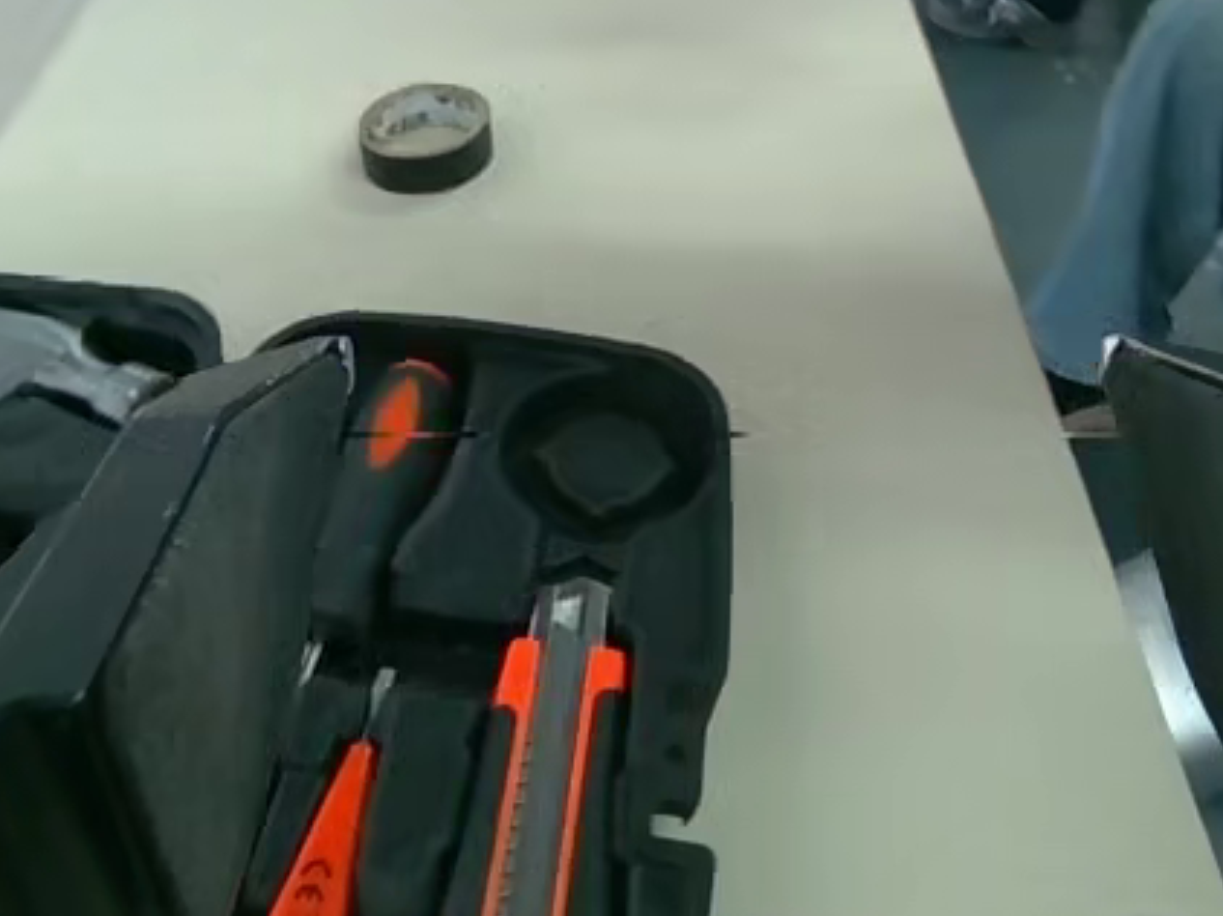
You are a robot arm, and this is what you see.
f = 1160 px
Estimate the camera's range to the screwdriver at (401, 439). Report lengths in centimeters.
30.5 centimeters
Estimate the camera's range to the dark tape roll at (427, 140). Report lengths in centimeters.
43.2 centimeters
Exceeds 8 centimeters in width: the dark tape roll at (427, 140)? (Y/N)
N
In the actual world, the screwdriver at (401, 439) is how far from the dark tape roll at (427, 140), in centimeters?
16.2 centimeters
